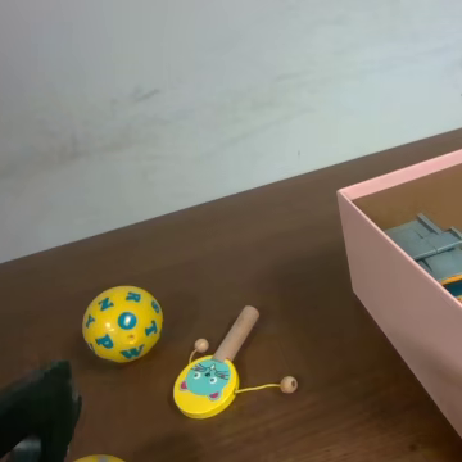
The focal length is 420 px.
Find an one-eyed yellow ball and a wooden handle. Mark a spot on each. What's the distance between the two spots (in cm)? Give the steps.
One-eyed yellow ball: at (125, 313), depth ≈ 33.1 cm
Wooden handle: at (235, 338), depth ≈ 34.2 cm
Offset in the image plane ≈ 9.0 cm
Depth offset = 34.2 − 33.1 = 1.1 cm
Straight-line distance = √(offset in the image plane² + depth offset²) = √(9.0² + 1.1²) = 9.1 cm
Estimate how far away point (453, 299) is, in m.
0.200
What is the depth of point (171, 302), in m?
0.429
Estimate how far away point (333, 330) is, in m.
0.344
